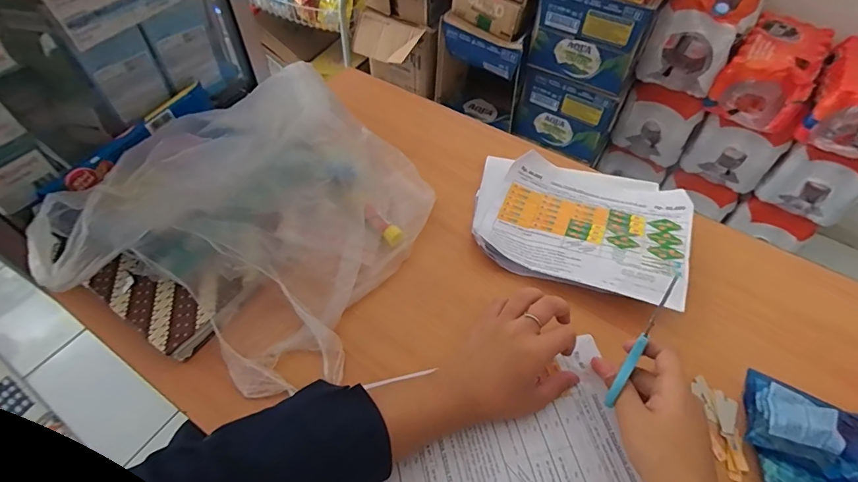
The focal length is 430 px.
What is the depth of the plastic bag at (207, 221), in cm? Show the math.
Edge pixels: (40, 203), (343, 367)
Real size ≈ 34.9 cm
Size in pixels = sqrt((343 - 40)^2 + (367 - 203)^2) = 345 px
Distance = focal length * real size / size in pixels = 430 * 34.9 / 345 = 43.5 cm
